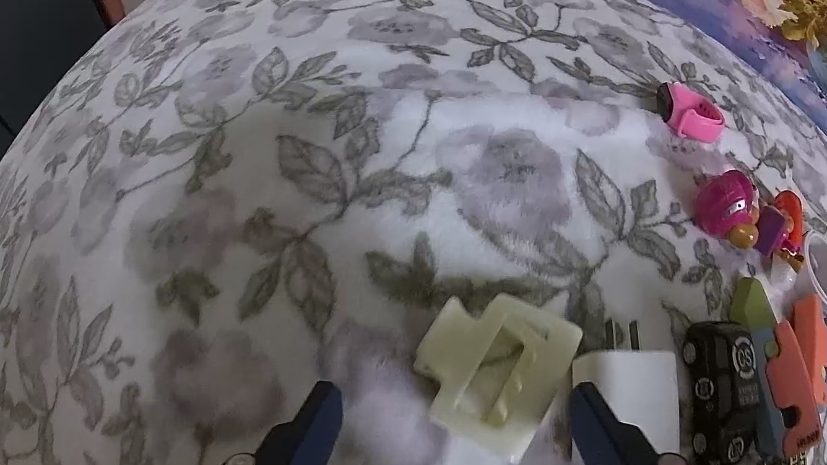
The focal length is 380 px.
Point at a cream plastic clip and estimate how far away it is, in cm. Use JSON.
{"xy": [496, 409], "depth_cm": 11.8}
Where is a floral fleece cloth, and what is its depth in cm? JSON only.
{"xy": [348, 127], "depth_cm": 17.7}
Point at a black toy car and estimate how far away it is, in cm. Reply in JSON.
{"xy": [720, 356], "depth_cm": 13.5}
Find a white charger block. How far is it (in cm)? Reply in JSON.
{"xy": [637, 384], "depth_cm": 12.3}
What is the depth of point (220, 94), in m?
0.18
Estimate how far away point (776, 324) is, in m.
0.14
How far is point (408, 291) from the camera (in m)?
0.15
